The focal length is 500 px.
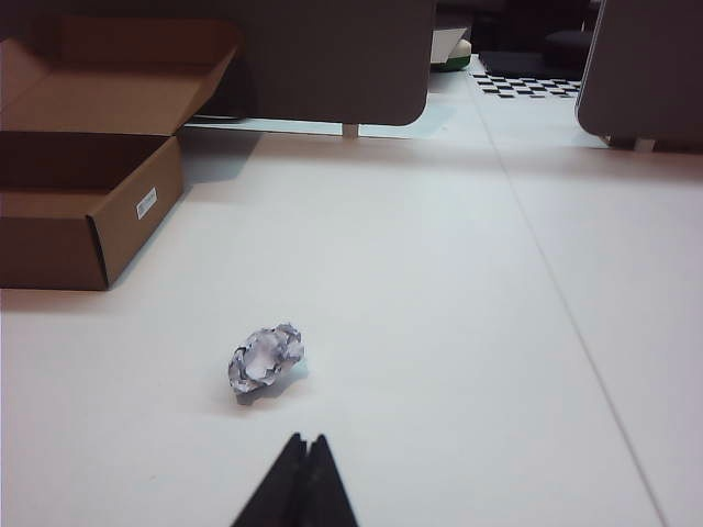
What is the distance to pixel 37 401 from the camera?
0.936 ft

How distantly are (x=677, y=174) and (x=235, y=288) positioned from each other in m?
0.562

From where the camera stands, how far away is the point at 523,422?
284 mm

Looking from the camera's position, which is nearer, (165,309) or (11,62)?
(165,309)

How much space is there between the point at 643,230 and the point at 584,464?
31.2 centimetres

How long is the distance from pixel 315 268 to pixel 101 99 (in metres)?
0.360

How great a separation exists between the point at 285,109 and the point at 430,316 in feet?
1.441

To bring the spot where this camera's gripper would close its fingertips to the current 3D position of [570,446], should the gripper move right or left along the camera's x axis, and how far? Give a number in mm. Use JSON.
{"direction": "right", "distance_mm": 124}

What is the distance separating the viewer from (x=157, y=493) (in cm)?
24.0

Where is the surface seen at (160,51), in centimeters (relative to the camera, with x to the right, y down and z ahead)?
(-25.3, -27.2, 64.6)

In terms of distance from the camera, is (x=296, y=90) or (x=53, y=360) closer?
(x=53, y=360)

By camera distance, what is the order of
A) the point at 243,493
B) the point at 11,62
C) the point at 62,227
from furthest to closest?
the point at 11,62, the point at 62,227, the point at 243,493

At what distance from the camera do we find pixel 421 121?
78.5 cm

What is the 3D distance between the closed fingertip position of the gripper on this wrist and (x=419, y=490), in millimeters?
172

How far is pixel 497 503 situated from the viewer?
0.793ft

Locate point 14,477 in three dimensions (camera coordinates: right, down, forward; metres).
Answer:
(-0.168, 0.106, 0.244)

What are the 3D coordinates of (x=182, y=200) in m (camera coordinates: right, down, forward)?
(-0.180, -0.063, 0.516)

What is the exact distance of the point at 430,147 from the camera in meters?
0.679

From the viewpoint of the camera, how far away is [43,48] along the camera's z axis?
2.092 ft

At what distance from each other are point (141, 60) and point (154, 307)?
0.436 metres

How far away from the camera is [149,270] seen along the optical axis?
1.325ft

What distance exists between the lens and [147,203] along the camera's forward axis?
0.437m

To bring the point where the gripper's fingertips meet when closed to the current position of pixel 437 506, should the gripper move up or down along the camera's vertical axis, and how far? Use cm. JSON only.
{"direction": "down", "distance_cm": 7.9}

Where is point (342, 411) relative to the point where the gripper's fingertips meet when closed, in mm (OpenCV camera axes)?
(0, 48, 191)

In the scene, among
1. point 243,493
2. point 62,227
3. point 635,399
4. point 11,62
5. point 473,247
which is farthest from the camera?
point 11,62

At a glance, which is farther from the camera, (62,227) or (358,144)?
(358,144)

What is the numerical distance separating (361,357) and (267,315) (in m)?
0.079
